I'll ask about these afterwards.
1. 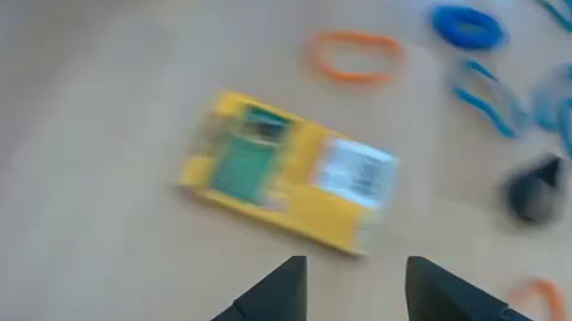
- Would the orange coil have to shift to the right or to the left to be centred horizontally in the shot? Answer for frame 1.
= left
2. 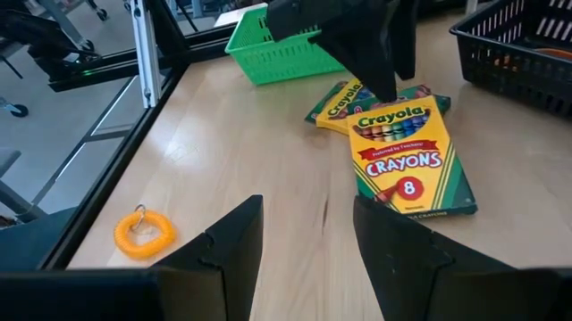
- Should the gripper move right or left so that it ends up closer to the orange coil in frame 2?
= left
